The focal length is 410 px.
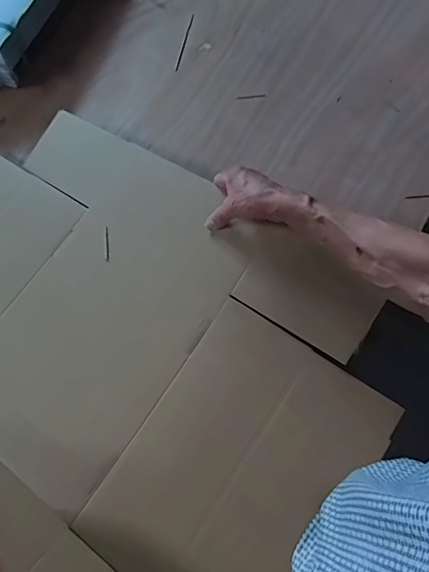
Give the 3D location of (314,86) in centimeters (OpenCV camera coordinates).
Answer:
(19.3, -39.6, 84.5)

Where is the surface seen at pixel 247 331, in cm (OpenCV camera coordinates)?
(4.4, 7.0, 61.6)

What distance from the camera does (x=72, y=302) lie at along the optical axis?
603 millimetres

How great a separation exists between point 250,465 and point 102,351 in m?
0.264

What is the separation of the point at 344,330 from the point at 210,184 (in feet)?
0.967

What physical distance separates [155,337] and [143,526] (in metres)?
0.248

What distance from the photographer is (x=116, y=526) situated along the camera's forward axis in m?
0.510

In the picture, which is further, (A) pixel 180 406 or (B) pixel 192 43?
(B) pixel 192 43

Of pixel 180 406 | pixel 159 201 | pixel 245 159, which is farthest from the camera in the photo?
pixel 245 159

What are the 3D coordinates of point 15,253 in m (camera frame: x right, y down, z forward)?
(-0.358, -0.054, 0.702)

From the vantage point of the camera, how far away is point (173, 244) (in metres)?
0.637

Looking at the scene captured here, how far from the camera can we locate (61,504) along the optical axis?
535 millimetres

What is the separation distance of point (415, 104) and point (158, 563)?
0.899m

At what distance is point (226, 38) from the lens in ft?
3.013

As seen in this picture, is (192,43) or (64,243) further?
(192,43)

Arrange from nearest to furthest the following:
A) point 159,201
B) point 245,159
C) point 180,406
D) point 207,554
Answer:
point 207,554 → point 180,406 → point 159,201 → point 245,159

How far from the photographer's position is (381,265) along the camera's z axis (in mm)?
481

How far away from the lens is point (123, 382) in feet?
1.927

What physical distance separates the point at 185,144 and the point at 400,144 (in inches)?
16.02

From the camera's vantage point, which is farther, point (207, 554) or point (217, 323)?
point (217, 323)

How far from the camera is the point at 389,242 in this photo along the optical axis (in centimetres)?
47.6

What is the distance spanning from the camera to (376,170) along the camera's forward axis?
780 mm

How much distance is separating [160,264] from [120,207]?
0.427 feet
